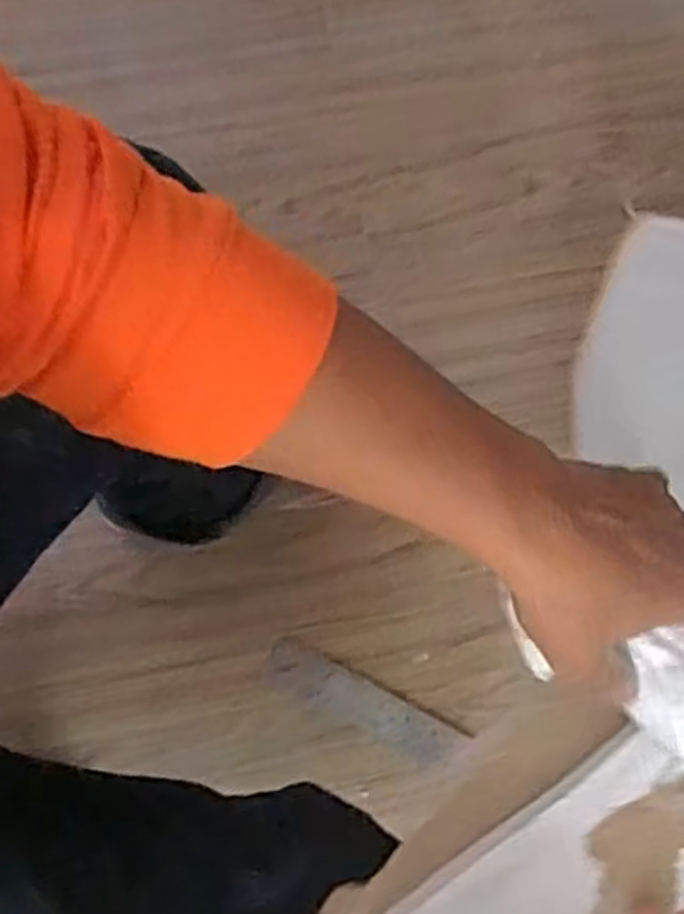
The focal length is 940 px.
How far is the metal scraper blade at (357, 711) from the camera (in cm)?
80.9
